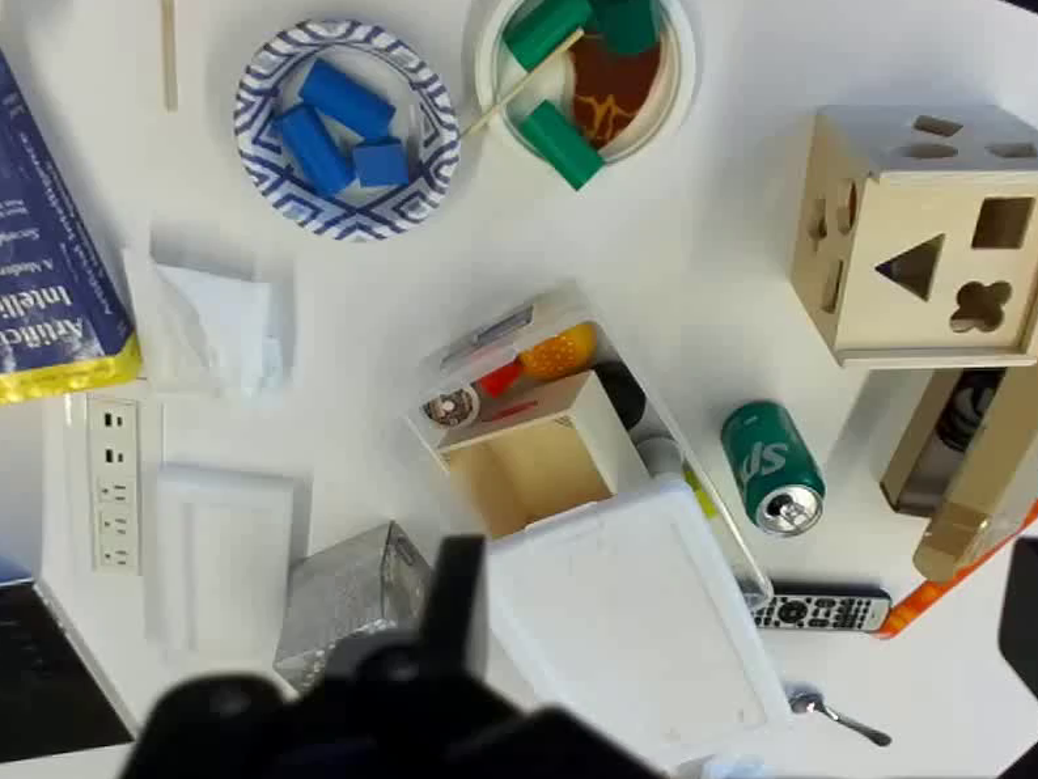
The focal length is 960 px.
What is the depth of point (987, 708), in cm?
111.3
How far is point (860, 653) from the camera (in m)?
1.048
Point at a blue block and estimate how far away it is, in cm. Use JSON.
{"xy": [330, 92], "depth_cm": 65.8}
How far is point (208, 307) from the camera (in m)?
0.718
